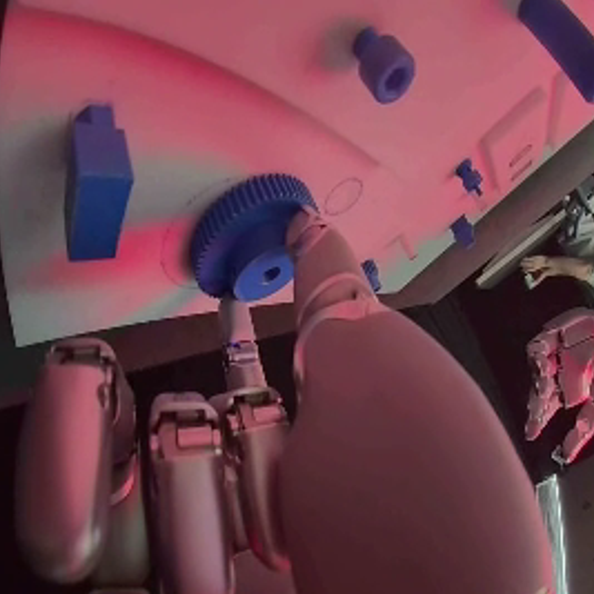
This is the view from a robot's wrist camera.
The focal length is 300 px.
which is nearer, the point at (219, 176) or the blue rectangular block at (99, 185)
The blue rectangular block at (99, 185)
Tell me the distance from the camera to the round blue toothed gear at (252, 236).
12.3 cm
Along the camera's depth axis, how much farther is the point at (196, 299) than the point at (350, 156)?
2.8 cm
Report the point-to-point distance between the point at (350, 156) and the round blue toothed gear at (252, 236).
5.5 cm
